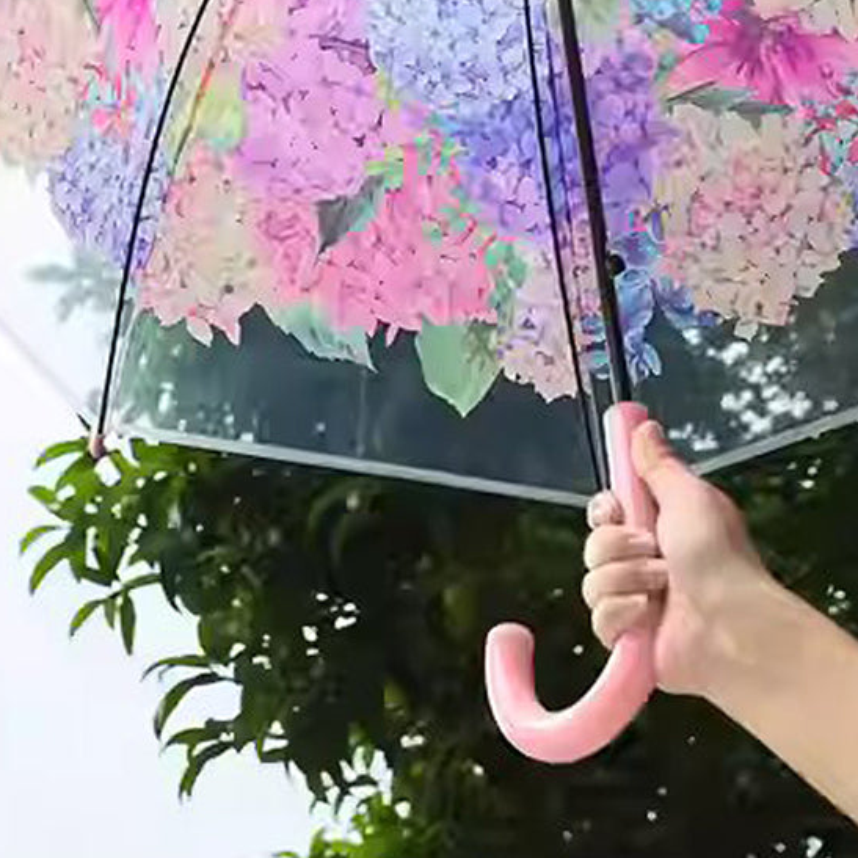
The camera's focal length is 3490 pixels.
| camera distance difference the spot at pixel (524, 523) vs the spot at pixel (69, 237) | 0.31 metres |
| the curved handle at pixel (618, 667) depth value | 1.17 metres |
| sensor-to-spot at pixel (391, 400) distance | 1.51 metres |
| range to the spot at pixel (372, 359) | 1.51 metres |
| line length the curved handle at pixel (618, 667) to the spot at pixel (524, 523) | 0.60 metres |
